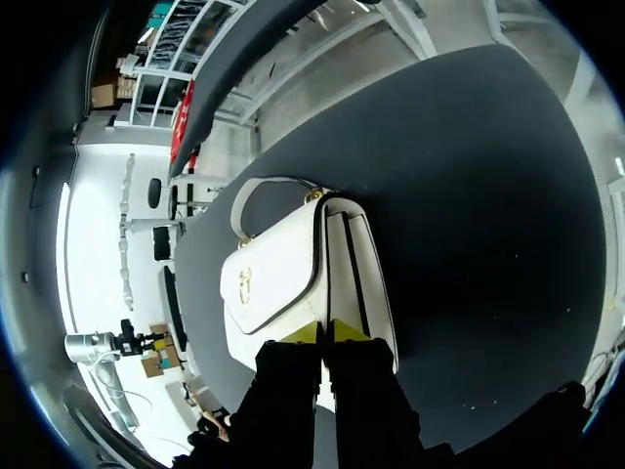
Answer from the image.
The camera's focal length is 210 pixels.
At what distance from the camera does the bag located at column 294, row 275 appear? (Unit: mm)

136 millimeters

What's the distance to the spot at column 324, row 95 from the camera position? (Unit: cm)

116.8 centimeters

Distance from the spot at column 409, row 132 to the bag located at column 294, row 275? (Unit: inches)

5.6 inches

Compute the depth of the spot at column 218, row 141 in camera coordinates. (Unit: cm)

224.3 centimeters

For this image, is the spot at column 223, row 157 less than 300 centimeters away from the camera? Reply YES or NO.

YES

